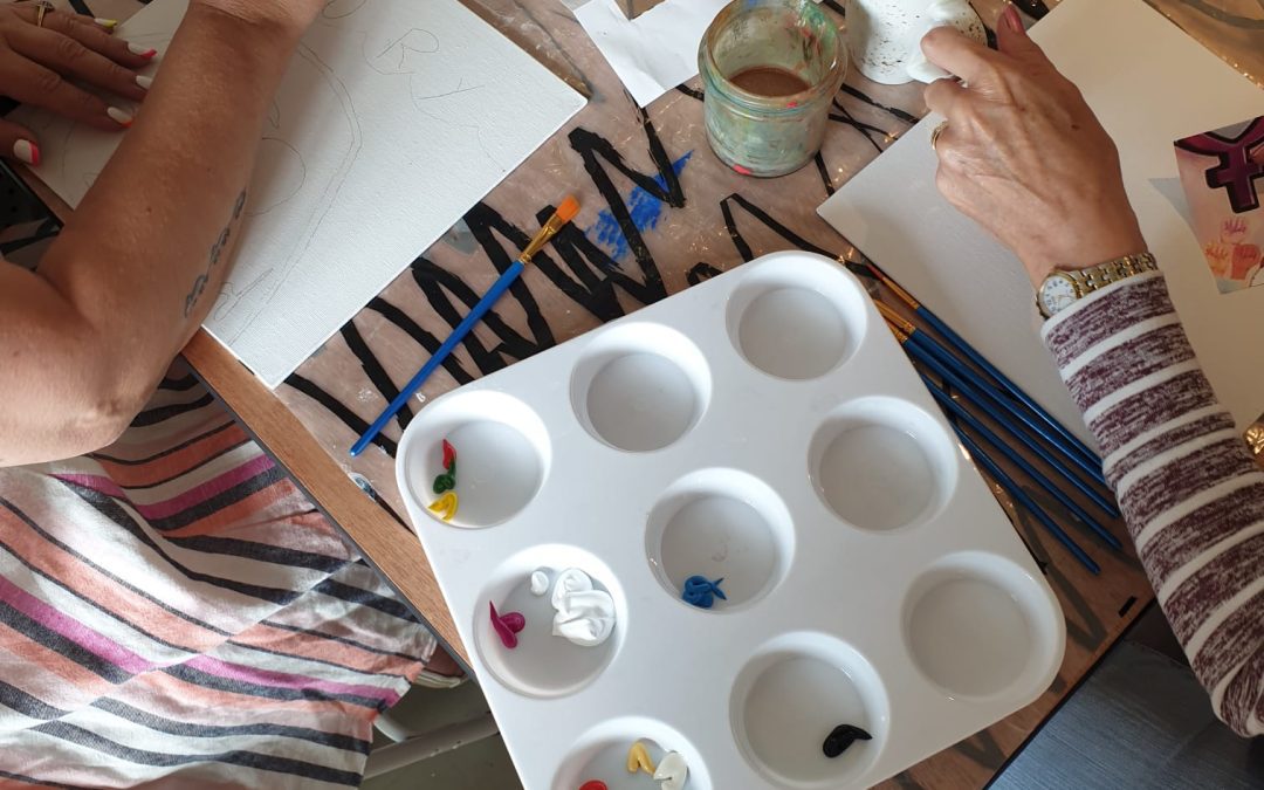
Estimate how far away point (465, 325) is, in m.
0.640
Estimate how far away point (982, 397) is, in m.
0.602
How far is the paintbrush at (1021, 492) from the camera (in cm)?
57.9
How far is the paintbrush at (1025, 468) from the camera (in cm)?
58.6
